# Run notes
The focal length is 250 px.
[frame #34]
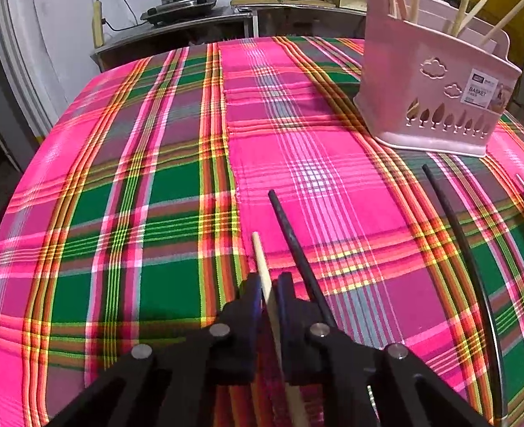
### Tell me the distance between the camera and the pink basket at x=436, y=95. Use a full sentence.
The camera sees the pink basket at x=436, y=95 at a depth of 6.0in.

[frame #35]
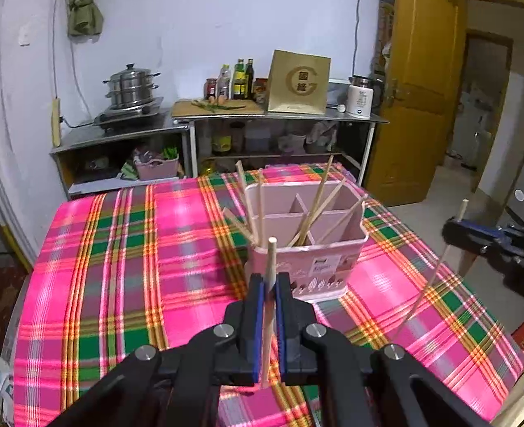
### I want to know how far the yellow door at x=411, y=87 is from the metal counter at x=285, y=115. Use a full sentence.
Measured in 3D, the distance from the yellow door at x=411, y=87 to the metal counter at x=285, y=115 is 36.7in.

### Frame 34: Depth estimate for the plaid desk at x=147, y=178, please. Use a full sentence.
The range from the camera to the plaid desk at x=147, y=178 is 7.2in.

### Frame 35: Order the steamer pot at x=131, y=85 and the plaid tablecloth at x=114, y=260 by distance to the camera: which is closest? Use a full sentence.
Measured from the camera, the closer of the steamer pot at x=131, y=85 and the plaid tablecloth at x=114, y=260 is the plaid tablecloth.

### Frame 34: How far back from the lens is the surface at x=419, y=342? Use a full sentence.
The camera sees the surface at x=419, y=342 at a depth of 4.0in.

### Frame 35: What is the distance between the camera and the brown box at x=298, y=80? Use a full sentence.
The distance from the camera to the brown box at x=298, y=80 is 42.8in.

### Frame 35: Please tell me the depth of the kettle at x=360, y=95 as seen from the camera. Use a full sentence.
The kettle at x=360, y=95 appears at a camera distance of 47.1in.

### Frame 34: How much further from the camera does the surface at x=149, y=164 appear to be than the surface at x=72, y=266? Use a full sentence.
The additional distance from the camera to the surface at x=149, y=164, beyond the surface at x=72, y=266, is 2.2in.

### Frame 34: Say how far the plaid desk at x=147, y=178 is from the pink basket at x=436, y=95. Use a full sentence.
Measured in 3D, the distance from the plaid desk at x=147, y=178 to the pink basket at x=436, y=95 is 9.5in.

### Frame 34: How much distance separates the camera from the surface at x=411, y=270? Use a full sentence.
The distance between the lens and the surface at x=411, y=270 is 5.0in.

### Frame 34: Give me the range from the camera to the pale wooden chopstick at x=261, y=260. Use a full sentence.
In camera coordinates, the pale wooden chopstick at x=261, y=260 has a depth of 5.1in.

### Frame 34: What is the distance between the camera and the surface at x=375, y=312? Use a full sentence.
The z-distance from the camera to the surface at x=375, y=312 is 4.5in.

